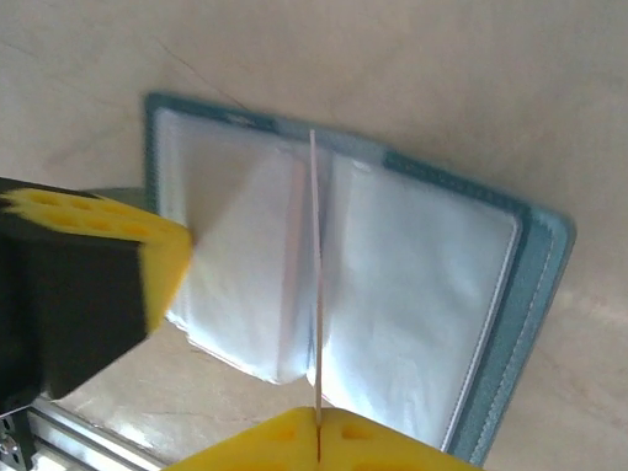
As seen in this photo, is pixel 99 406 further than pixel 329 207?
Yes

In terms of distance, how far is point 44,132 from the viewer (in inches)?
8.67

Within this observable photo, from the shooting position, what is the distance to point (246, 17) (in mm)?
158

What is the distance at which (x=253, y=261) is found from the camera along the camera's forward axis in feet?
0.592

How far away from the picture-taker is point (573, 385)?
0.155m

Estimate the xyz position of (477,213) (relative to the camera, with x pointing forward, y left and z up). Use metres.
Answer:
(0.128, -0.043, 0.006)

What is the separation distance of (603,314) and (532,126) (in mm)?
60

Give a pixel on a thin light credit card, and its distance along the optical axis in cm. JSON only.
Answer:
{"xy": [317, 263], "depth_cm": 16.5}

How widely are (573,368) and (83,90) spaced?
212 mm

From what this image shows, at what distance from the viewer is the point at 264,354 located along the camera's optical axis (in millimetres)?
195

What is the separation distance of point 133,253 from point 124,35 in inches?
3.46

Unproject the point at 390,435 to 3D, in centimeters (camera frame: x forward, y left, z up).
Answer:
(7.6, -1.2, -3.2)

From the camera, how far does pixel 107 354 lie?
0.515ft

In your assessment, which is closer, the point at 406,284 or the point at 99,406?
the point at 406,284

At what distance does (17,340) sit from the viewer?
14.0 centimetres

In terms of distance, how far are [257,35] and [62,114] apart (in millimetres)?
107

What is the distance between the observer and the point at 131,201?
0.695ft

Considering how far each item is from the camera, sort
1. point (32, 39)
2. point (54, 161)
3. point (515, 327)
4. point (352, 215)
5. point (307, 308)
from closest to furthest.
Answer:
point (515, 327), point (352, 215), point (307, 308), point (32, 39), point (54, 161)
